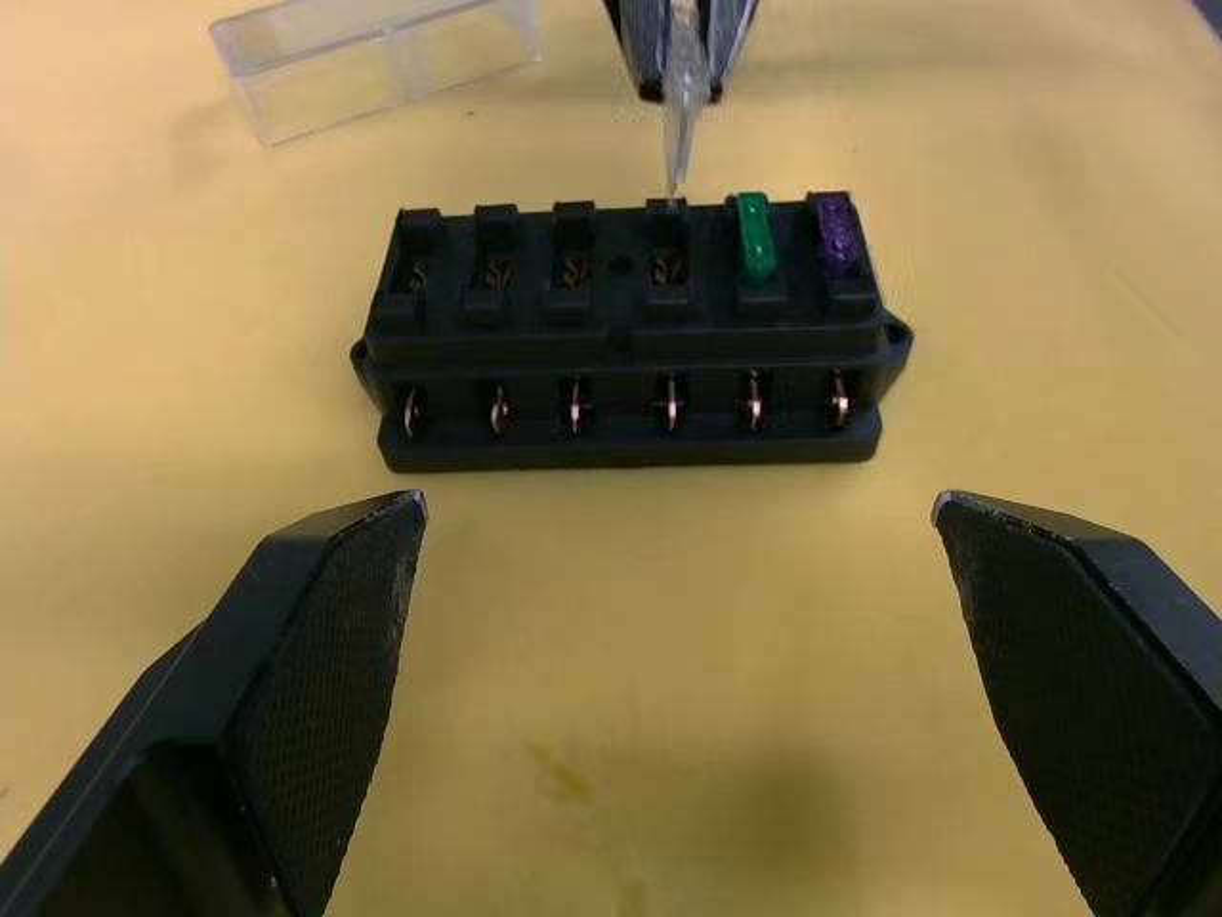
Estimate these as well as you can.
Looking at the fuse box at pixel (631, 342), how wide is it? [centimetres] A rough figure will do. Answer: Approximately 5 cm.
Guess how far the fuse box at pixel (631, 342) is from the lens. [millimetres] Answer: About 128 mm.
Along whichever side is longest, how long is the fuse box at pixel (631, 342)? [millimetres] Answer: Around 102 mm, longest side.
